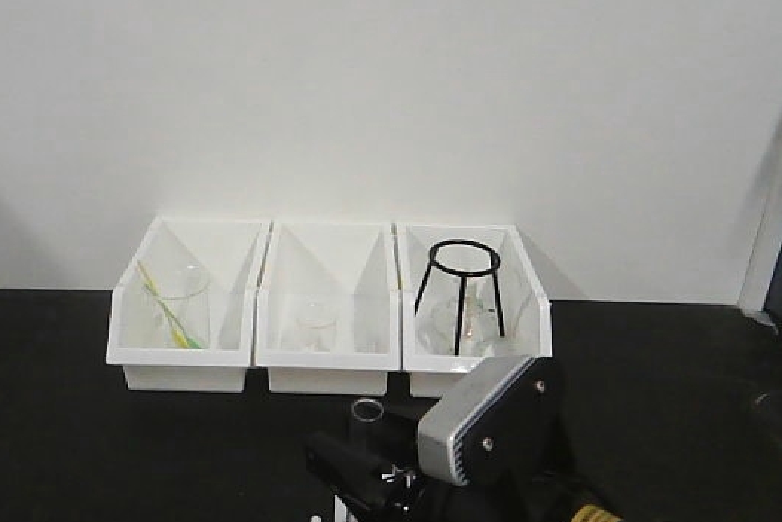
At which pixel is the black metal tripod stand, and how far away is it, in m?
(482, 269), 0.951 m
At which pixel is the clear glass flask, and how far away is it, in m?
(476, 338), 0.882 m
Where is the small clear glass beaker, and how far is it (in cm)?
(317, 321), 92.7 cm
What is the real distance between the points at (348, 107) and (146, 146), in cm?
26.0
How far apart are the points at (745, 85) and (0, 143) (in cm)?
91.6
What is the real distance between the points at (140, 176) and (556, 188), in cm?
53.2
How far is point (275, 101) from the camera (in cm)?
89.6
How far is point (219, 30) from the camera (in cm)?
86.5
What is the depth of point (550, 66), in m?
0.869
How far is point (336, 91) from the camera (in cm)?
89.0
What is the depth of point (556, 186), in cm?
92.8
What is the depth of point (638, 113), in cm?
88.9
